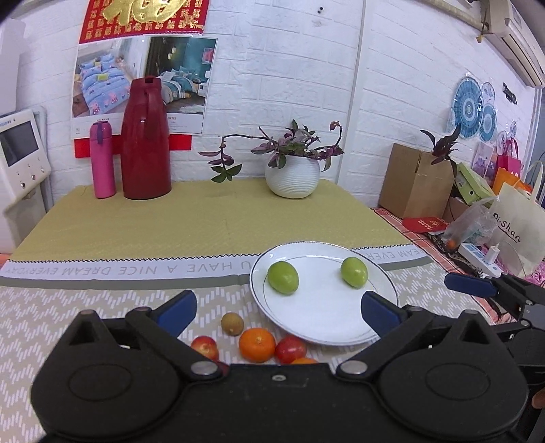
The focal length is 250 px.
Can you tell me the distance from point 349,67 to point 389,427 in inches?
33.62

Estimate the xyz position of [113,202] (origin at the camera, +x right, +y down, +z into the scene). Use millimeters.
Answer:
(-411, -76, 527)

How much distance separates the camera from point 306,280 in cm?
36.1

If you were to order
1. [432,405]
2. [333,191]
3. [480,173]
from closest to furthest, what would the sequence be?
[432,405]
[333,191]
[480,173]

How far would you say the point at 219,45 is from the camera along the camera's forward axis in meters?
0.53

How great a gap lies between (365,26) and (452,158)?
2.408ft

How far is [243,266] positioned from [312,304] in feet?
0.40

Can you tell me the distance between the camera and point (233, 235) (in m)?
0.46

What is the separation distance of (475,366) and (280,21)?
2.606 feet

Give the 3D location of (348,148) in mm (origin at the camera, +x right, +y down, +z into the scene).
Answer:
(231, -285, 791)

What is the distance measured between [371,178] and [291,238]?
1.838 feet

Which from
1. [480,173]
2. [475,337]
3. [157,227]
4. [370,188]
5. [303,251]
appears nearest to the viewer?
[475,337]

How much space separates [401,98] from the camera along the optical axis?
0.74 m

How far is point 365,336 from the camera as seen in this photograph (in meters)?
0.26

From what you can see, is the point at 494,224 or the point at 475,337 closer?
the point at 475,337

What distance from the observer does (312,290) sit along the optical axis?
34.5cm

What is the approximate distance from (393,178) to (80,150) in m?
1.03

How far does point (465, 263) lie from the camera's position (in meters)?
0.60

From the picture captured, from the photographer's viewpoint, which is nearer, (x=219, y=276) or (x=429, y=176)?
(x=219, y=276)

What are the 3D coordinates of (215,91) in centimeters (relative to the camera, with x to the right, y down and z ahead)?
(-17.5, -38.3, 59.2)

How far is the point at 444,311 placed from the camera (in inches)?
13.10

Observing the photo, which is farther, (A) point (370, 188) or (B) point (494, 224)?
(A) point (370, 188)

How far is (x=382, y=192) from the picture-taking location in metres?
0.91
